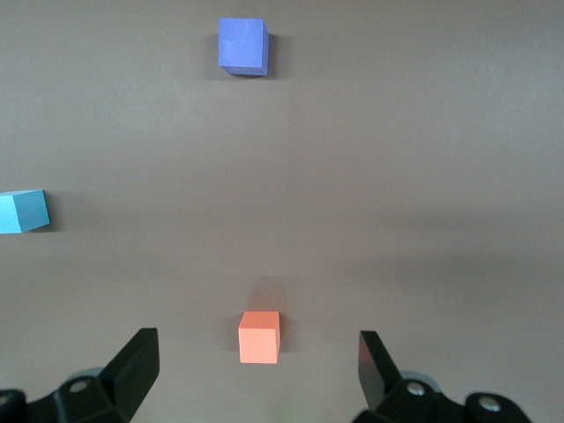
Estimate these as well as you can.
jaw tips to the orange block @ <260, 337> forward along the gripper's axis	36.5 cm
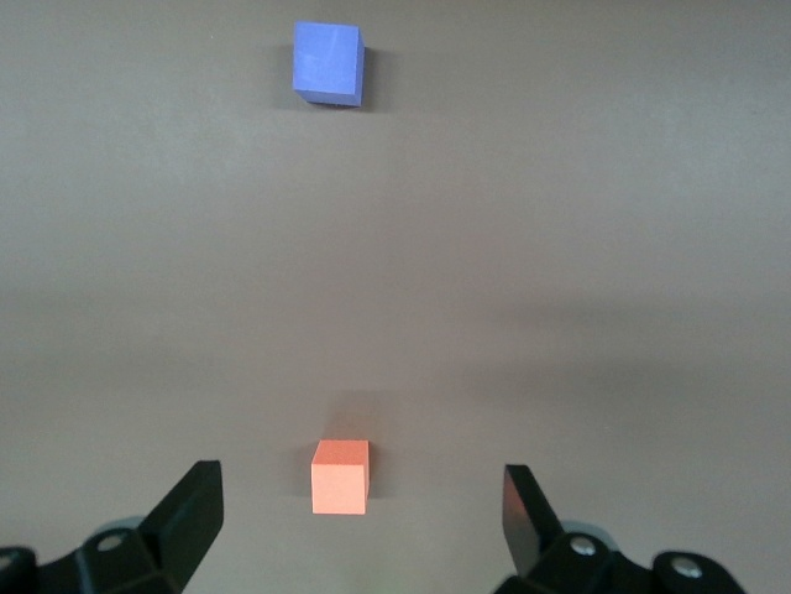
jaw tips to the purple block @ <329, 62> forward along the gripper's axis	31.4 cm
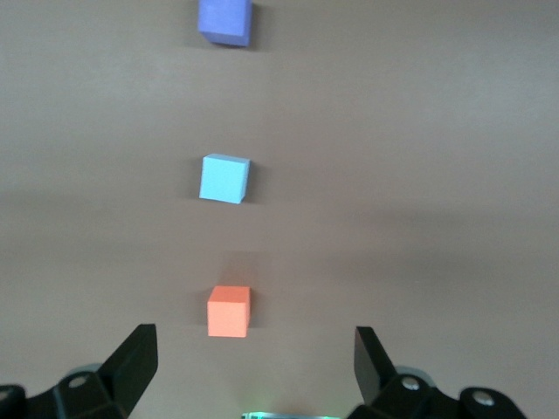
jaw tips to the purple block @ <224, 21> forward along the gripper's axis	31.0 cm
